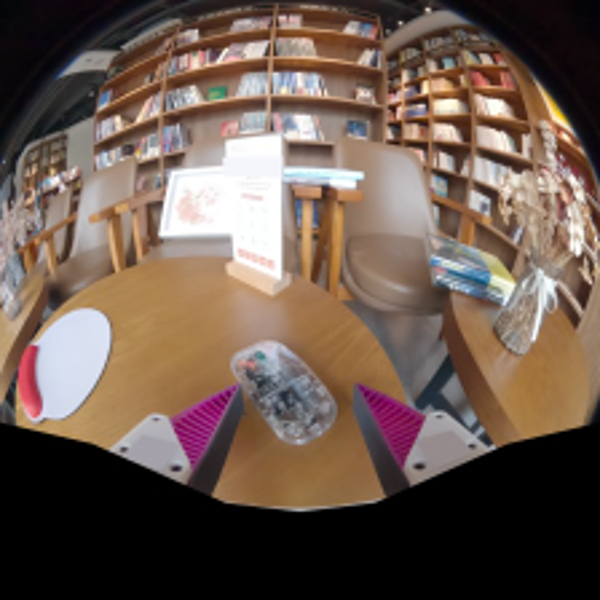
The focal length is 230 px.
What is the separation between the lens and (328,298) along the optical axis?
339 mm

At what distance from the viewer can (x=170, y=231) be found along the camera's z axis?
2.535 feet

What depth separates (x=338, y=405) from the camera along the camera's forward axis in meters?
0.20

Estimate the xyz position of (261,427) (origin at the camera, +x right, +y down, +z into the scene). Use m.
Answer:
(-0.034, 0.111, 0.180)

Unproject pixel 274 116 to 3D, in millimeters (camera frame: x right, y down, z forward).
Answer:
(-190, -1346, 1326)

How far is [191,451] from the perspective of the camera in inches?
2.91

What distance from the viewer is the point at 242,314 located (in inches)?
11.90

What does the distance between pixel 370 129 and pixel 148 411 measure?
2.28 metres

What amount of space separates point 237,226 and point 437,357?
1.14 m

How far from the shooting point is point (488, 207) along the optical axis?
147.8cm

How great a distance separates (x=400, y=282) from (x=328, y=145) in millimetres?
1706

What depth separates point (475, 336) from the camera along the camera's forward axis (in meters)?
0.28

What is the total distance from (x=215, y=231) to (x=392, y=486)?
868 mm

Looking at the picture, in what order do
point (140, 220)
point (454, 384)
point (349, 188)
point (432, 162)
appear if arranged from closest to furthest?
point (349, 188)
point (140, 220)
point (454, 384)
point (432, 162)

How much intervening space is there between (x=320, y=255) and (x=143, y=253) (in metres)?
0.79

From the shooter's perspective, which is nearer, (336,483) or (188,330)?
(336,483)

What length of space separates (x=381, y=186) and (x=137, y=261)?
101.1 centimetres

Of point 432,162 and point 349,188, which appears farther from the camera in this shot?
point 432,162

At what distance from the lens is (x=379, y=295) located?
0.62 meters

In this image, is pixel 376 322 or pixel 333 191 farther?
pixel 376 322

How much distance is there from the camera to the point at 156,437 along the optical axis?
2.95 inches

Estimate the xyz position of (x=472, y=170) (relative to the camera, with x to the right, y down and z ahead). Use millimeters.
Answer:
(1633, -1222, 1476)

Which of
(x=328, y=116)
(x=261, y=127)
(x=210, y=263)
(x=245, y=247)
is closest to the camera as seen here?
(x=245, y=247)
